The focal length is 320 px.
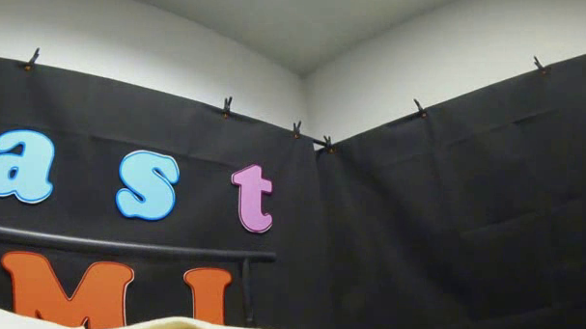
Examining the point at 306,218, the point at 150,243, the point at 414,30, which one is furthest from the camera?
the point at 414,30

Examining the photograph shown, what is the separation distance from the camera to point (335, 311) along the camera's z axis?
1.241 m

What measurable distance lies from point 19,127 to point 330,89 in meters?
2.423

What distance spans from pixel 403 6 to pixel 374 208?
205.3cm

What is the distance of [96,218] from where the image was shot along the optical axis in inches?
29.47

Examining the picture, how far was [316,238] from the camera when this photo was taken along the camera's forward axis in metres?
1.393

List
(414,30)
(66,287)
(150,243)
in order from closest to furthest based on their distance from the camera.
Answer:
1. (66,287)
2. (150,243)
3. (414,30)

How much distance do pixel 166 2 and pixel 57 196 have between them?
218.6 cm

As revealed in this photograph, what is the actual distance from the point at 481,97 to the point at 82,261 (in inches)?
65.23

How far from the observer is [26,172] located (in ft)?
2.072

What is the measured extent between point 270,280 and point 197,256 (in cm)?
80.7

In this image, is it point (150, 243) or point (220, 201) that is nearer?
point (150, 243)

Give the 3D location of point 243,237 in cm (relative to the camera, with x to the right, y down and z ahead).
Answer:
(-18.4, 31.0, 111.1)

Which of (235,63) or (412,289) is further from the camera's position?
(235,63)

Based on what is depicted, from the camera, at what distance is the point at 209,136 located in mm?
1201

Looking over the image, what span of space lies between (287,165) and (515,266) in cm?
110.9

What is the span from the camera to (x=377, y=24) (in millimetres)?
2428

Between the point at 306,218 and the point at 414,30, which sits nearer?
the point at 306,218

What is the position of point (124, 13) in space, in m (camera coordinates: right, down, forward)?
(-1.220, -1.345, 1.803)

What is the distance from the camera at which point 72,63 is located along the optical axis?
1.435 m

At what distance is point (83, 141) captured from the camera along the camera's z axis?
0.806 m

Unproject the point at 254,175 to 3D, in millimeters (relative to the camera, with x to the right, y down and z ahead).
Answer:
(-161, 49, 1280)

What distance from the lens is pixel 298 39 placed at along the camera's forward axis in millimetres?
2626
